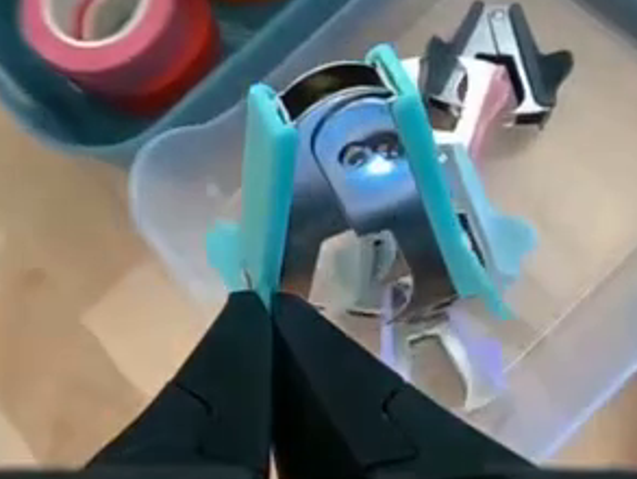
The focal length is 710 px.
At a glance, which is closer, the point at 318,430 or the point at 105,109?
the point at 318,430

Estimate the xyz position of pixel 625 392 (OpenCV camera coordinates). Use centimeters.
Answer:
(10.6, 5.4, 27.3)

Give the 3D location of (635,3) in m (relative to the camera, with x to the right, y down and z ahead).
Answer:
(0.117, -0.089, 0.283)

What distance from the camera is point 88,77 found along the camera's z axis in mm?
253

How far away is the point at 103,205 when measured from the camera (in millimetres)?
291

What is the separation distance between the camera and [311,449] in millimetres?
79

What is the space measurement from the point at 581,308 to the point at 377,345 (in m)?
0.075

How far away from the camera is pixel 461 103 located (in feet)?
0.894

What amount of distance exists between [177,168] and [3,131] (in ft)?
0.384

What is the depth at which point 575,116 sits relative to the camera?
290 mm

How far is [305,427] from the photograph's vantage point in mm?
81

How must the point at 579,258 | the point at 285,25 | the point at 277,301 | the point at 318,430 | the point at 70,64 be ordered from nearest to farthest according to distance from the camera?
1. the point at 318,430
2. the point at 277,301
3. the point at 285,25
4. the point at 70,64
5. the point at 579,258

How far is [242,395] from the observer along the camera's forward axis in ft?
0.237

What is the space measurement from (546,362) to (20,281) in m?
0.209

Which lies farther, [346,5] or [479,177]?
[479,177]

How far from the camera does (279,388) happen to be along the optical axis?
88mm

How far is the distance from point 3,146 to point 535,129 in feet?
0.732

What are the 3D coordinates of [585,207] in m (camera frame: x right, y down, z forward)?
(0.098, -0.012, 0.284)

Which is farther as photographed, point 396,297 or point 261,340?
point 396,297

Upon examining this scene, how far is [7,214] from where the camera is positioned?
0.955 feet

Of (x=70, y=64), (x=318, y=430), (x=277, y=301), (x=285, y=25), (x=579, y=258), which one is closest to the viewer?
(x=318, y=430)

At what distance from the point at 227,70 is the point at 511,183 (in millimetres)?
126

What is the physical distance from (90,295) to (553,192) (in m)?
0.187
